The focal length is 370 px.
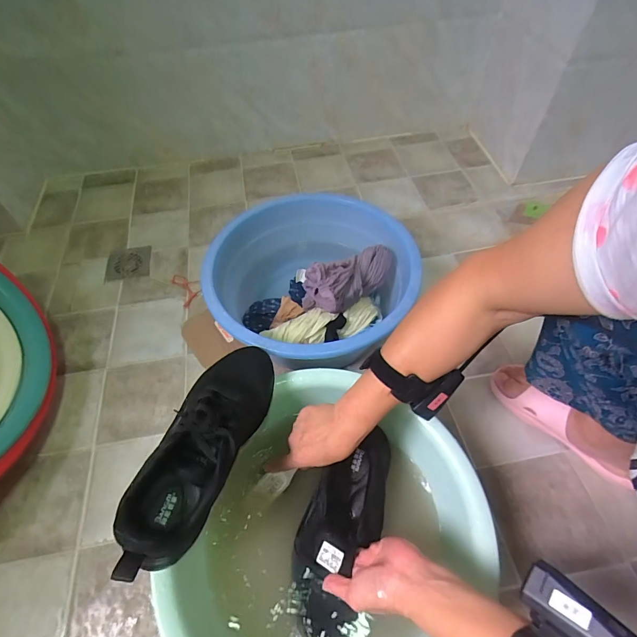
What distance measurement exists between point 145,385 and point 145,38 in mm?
785

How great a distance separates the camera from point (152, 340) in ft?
2.48

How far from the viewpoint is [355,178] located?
103.7 cm

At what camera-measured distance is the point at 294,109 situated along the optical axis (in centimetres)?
100.4

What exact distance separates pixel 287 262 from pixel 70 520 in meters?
0.58

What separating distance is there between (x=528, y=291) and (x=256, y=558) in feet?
1.52

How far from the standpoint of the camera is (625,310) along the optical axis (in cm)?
26.0

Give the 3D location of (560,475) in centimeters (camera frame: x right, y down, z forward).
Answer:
(37.4, 24.3, 58.7)

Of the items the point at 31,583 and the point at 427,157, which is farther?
the point at 427,157

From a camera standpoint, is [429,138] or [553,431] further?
[429,138]

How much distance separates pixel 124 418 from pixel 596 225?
2.338 feet

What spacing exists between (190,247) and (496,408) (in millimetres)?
742

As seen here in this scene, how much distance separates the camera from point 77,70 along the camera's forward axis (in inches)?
36.40

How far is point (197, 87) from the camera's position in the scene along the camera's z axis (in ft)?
3.28

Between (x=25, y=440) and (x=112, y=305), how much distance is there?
33.1cm

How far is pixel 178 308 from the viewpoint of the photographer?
31.06 inches

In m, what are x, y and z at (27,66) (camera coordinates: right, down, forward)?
(-0.663, -0.574, 0.840)

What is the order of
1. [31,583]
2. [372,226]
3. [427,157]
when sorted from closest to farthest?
1. [31,583]
2. [372,226]
3. [427,157]

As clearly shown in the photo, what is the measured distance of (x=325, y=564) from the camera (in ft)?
1.45

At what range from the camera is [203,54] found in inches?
36.50

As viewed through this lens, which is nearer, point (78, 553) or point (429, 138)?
point (78, 553)

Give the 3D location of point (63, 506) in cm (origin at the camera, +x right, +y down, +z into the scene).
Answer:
(-39.6, 29.2, 57.2)

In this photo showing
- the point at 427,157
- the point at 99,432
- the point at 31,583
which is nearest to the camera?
the point at 31,583
